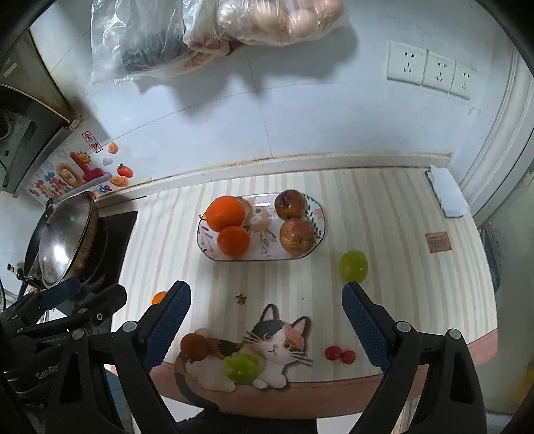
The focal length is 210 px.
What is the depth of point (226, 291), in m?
0.396
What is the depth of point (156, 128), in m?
0.396
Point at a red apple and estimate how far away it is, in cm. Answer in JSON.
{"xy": [297, 234], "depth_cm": 35.6}
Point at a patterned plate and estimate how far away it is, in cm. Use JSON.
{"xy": [262, 222], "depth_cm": 45.2}
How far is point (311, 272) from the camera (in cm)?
38.4
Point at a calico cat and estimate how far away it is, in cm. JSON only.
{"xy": [277, 342], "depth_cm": 33.0}
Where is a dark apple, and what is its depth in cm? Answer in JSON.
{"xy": [290, 204], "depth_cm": 39.1}
